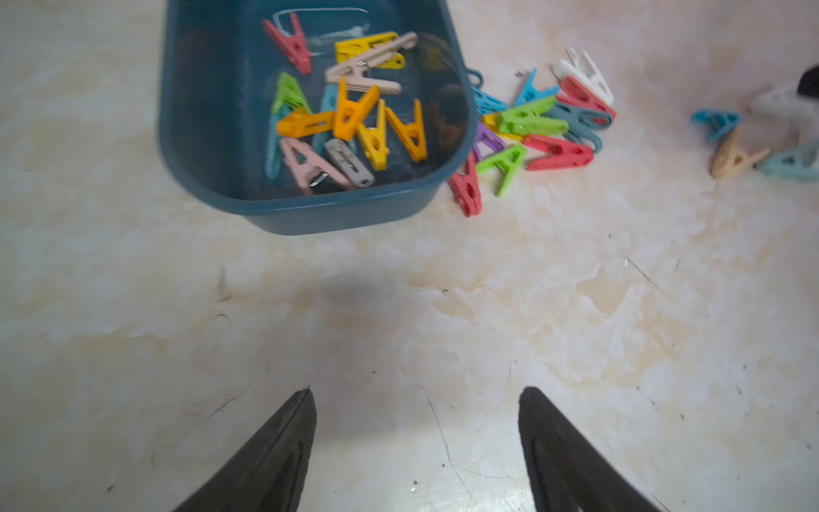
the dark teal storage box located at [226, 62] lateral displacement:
134 mm left
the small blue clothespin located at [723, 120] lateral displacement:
292 mm right
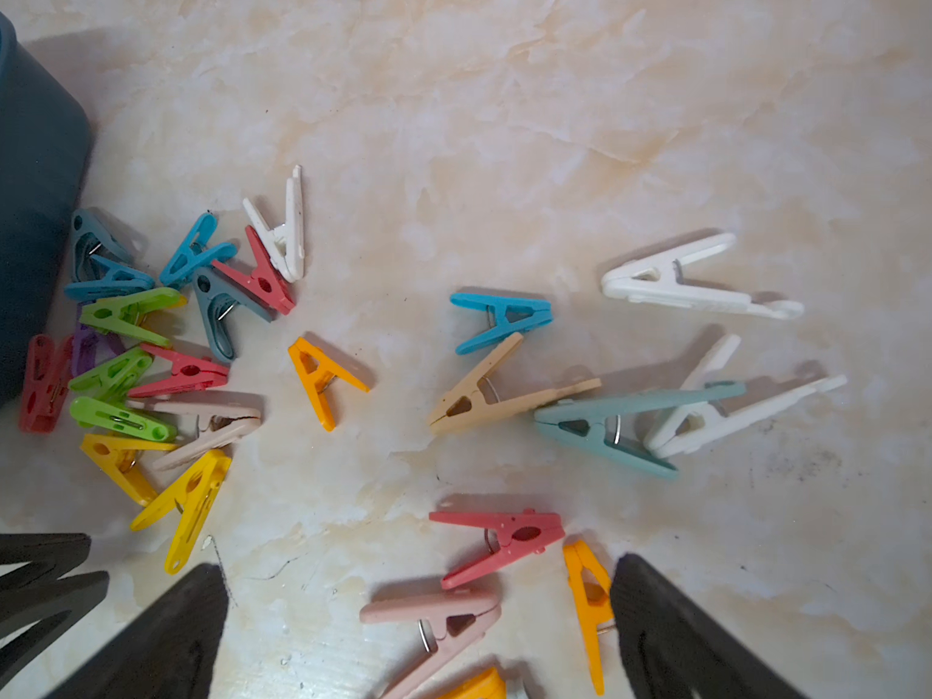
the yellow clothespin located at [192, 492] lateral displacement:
119 mm left
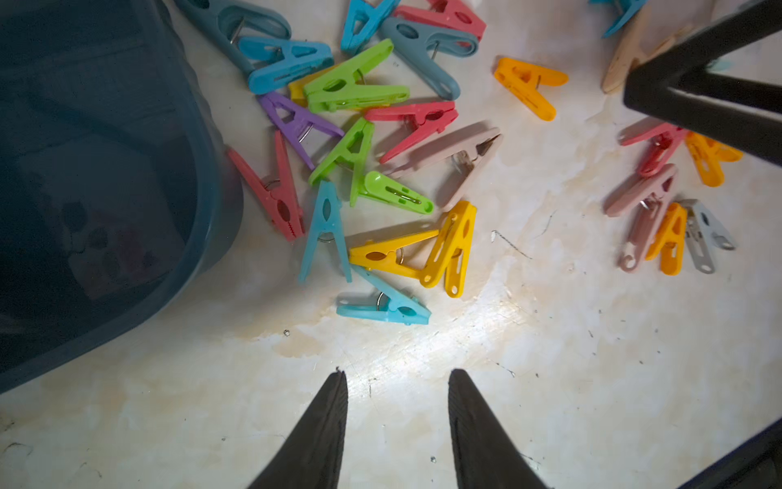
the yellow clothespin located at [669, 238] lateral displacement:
205 mm right
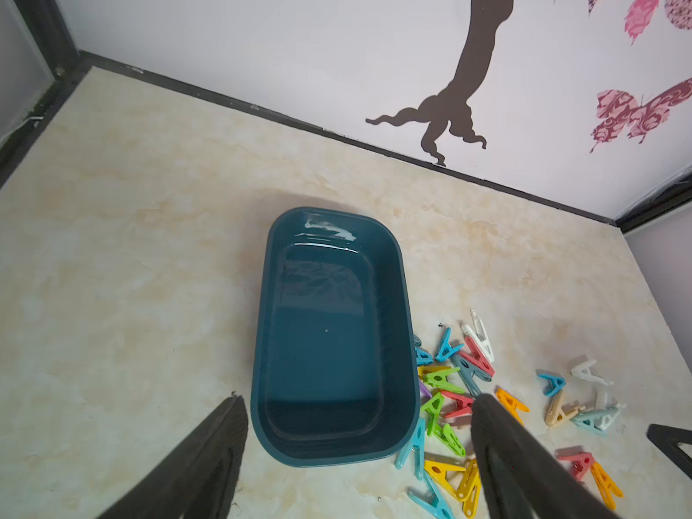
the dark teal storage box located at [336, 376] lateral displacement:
20 mm left
